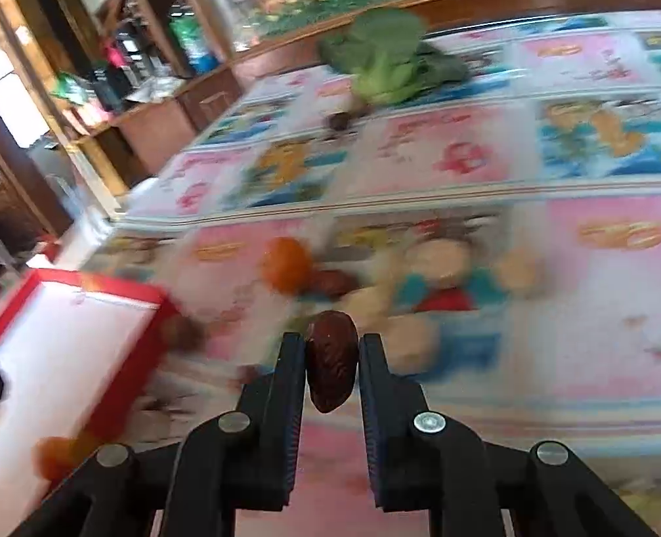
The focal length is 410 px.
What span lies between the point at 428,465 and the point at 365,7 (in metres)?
1.27

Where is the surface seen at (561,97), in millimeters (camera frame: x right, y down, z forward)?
(195, -140, 278)

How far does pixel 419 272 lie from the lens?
0.692 feet

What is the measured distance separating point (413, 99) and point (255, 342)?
0.947 ft

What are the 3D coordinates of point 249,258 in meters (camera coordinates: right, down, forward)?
(-0.057, -0.006, 0.282)

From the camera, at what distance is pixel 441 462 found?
0.223 ft

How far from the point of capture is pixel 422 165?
0.28 m

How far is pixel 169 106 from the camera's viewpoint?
4.315 ft

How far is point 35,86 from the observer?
156.1cm

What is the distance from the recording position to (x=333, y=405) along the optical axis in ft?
0.38

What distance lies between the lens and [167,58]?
134.3cm

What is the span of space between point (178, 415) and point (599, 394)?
204 millimetres

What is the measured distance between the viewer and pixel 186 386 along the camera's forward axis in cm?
21.7

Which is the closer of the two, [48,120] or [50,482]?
[50,482]

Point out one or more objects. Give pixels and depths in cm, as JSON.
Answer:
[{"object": "leafy green vegetable", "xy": [391, 62], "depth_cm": 34.7}]

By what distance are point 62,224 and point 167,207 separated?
134.76 inches

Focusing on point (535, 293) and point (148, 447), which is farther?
point (148, 447)

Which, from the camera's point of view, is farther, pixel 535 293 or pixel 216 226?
pixel 216 226
